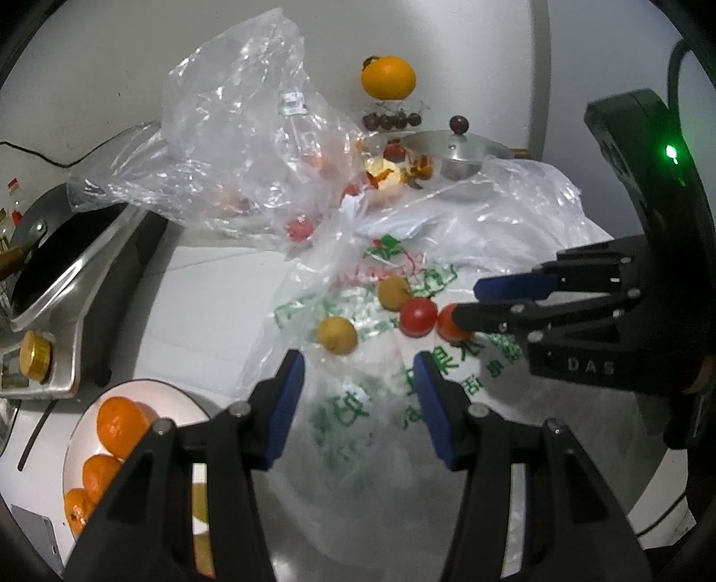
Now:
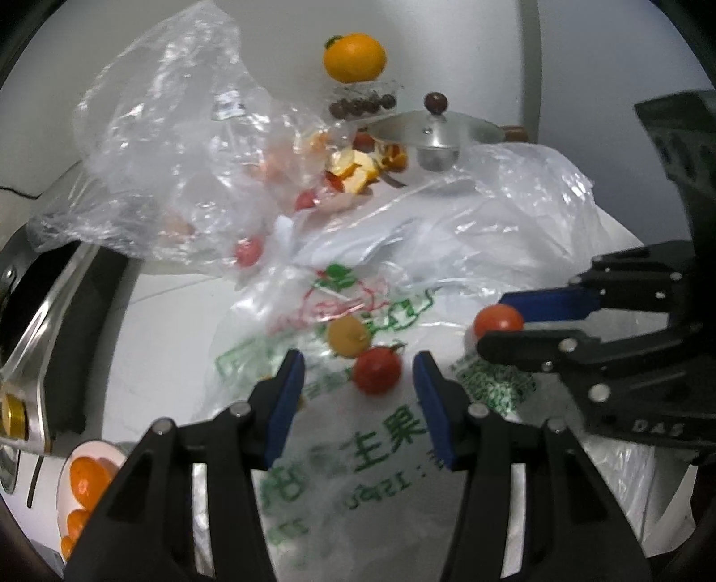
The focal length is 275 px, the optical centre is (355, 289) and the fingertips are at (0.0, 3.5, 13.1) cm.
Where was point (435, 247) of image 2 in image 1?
[461, 231]
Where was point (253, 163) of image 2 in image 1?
[313, 155]
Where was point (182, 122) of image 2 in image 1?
[253, 110]
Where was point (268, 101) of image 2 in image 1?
[324, 106]
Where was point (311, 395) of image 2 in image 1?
[363, 338]
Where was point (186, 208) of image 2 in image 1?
[251, 184]
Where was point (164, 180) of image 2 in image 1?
[233, 157]
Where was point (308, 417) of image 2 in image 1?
[361, 355]
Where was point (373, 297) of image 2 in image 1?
[414, 265]
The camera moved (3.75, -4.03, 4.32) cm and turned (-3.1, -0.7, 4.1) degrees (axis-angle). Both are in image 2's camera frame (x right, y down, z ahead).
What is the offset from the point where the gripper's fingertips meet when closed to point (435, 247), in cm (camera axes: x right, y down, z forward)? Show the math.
Same point in image 1: (461, 231)
Lens distortion: too large to triangulate
Estimated depth ≈ 17.3 cm
Right of the camera ≈ 5.2 cm
Down from the camera ≈ -2.7 cm
From the fingertips = (right, down, depth) - fingertips = (5.2, -2.7, 17.3) - (0.0, 3.5, 13.1) = (5.2, -6.2, 4.2) cm
Between the fingers? no
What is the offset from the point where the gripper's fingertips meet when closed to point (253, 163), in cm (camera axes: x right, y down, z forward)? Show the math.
Same point in image 1: (313, 155)
Lens distortion: too large to triangulate
Estimated depth ≈ 21.5 cm
Right of the camera ≈ -9.1 cm
Down from the camera ≈ -11.2 cm
From the fingertips = (right, down, depth) - fingertips = (-9.1, -11.2, 21.5) - (0.0, 3.5, 13.1) = (-9.1, -14.7, 8.4) cm
Between the fingers? no
